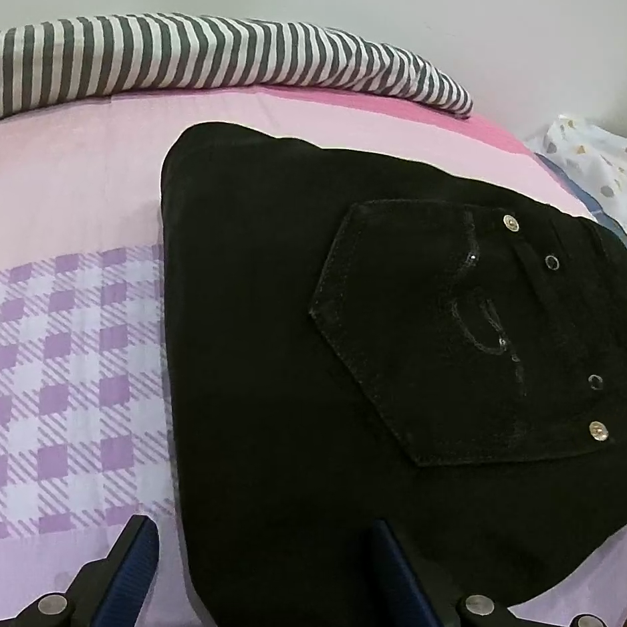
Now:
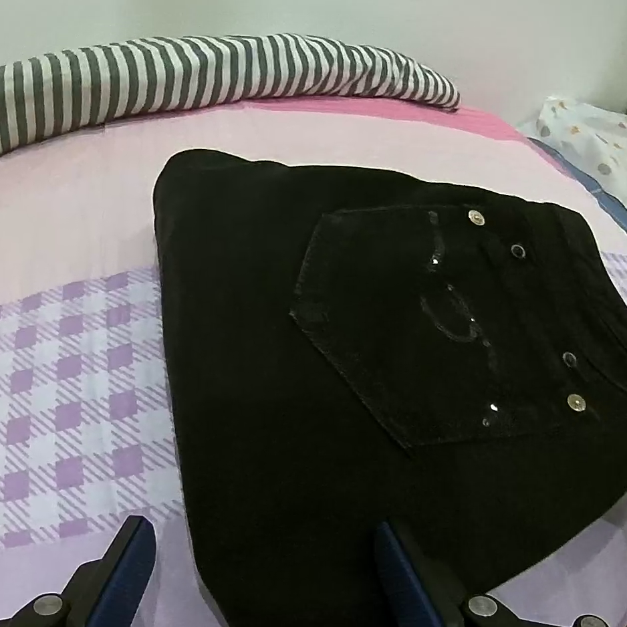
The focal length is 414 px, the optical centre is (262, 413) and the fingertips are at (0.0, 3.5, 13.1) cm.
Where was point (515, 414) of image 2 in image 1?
[534, 437]
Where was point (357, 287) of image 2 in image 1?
[383, 285]
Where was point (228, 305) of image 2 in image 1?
[244, 292]
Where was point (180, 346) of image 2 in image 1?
[182, 333]
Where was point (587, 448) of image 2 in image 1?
[593, 473]
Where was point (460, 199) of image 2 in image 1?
[494, 202]
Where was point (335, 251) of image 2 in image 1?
[362, 244]
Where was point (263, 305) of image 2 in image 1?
[277, 296]
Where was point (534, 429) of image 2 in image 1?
[551, 454]
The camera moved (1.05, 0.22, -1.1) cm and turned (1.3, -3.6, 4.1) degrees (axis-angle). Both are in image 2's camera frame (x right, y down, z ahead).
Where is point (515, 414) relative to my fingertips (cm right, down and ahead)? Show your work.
Match in image 1: (534, 437)
Lens distortion: too large to triangulate
Estimated depth ≈ 14.3 cm
Right of the camera ≈ 10.1 cm
Down from the camera ≈ 0.0 cm
Offset = (right, down, depth) - fingertips = (10.1, 0.0, 14.3) - (0.0, 3.5, 13.1) = (10.1, -3.5, 1.2) cm
Would closing now pinch that exact spot? no
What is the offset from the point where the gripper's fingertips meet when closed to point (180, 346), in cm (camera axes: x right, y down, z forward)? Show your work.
Match in image 1: (182, 333)
Lens distortion: small
Without the rotation = (182, 333) rotated by (-1.3, 3.6, -4.1) degrees = (204, 348)
Disparity in x = 204 - 180 = 24 px
Pixels from centre = 204 - 262 = -58 px
Depth = (focal length · move right - pixels from centre · move ahead) / disparity = (414 · 1.05 - (-58) · (-1.1)) / 24 = (434.7 - 63.8) / 24 = 370.9 / 24 = 15.5 cm
Right of the camera = (x - centre x) · depth / focal length = (180 - 262) · 15.5 / 414 = -3.1 cm
Down from the camera = (y - centre y) · depth / focal length = (346 - 413) · 15.5 / 414 = -2.5 cm
Offset = (right, down, depth) - fingertips = (-3.1, -2.5, 15.5) - (0.0, 3.5, 13.1) = (-3.1, -6.0, 2.4) cm
Would closing now pinch that exact spot? no
